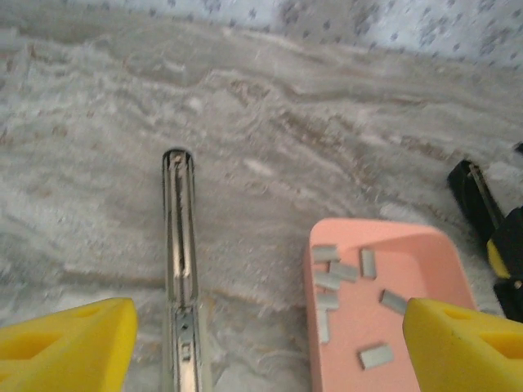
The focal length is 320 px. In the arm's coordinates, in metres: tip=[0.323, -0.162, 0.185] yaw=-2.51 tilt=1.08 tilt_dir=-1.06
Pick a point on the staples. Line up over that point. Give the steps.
Staples: pixel (343, 272)
Spot straight below the gripper: (221, 379)
Offset right in the image ~ 0.100 m
Offset up in the image ~ 0.084 m
Image right, in the arm's axes = (cos(yaw), sin(yaw)) = (cos(-2.51), sin(-2.51)) = (-0.807, -0.590)
Image up, in the arm's axes = (-sin(yaw), cos(yaw)) = (0.590, -0.807)
Move = offset right * image right + offset up * image up = 0.100 * (-0.807, -0.590) + 0.084 * (0.590, -0.807) = (-0.031, -0.127) m
New position = tip + move = (0.323, -0.162) + (-0.031, -0.127) = (0.292, -0.289) m
Length of the move = sqrt((-0.031)**2 + (-0.127)**2) = 0.131 m
Lined up to begin with (within 0.02 m)? 0.131 >= 0.02, so no
